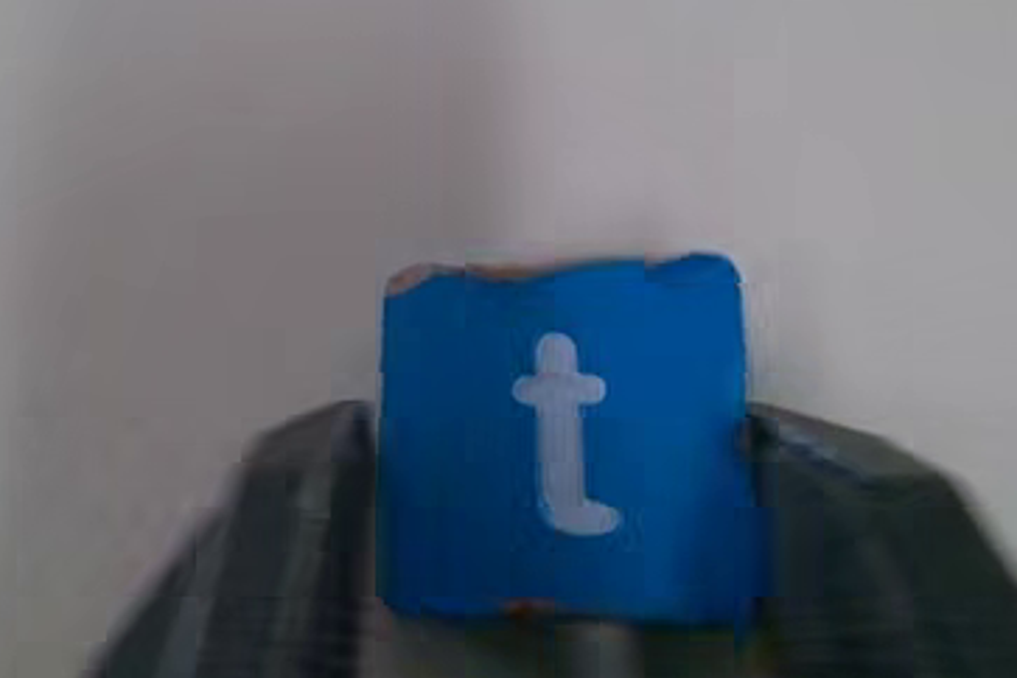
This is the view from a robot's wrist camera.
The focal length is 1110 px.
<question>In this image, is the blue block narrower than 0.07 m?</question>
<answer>Yes.</answer>
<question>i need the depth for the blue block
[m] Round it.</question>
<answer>Somewhere near 0.10 m.</answer>
